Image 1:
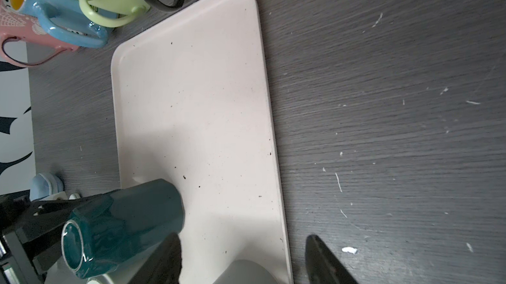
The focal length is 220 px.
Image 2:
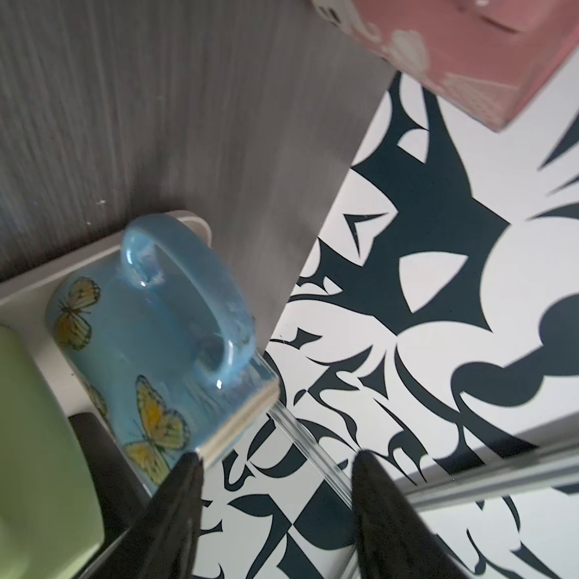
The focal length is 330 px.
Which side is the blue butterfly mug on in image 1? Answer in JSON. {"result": "left"}
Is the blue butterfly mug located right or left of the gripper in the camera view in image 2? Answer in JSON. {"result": "left"}
